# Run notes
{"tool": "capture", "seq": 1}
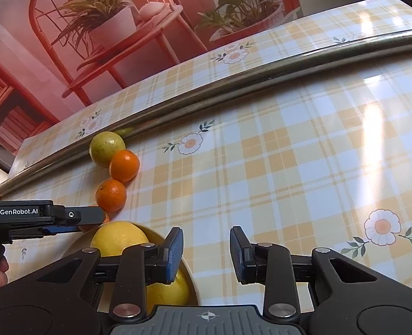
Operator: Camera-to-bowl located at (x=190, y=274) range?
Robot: 18.5 centimeters
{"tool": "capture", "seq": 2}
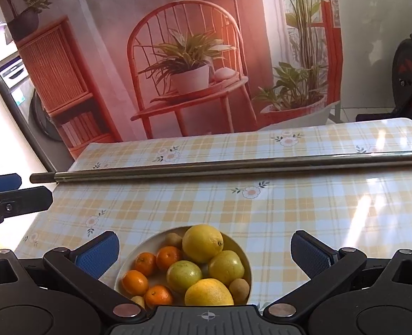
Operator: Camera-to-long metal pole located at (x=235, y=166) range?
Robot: 48.8 centimeters
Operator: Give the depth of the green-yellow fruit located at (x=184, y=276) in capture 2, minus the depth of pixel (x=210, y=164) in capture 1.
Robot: 4.2 centimeters
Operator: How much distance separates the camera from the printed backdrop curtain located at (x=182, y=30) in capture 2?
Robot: 78.7 centimeters
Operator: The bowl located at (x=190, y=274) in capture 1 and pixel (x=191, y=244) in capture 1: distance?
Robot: 4.7 centimeters
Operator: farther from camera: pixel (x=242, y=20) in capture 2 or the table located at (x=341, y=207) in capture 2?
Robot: pixel (x=242, y=20) in capture 2
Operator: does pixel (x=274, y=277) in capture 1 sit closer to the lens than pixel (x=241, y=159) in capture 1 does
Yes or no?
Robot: yes
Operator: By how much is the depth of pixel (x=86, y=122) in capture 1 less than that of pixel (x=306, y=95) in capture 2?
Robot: 62.1 centimeters
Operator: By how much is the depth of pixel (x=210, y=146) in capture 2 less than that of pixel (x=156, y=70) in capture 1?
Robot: 21.0 centimeters
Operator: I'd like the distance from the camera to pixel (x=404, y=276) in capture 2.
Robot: 6.7 centimeters
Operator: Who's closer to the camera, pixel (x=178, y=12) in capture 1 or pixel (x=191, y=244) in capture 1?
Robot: pixel (x=191, y=244) in capture 1
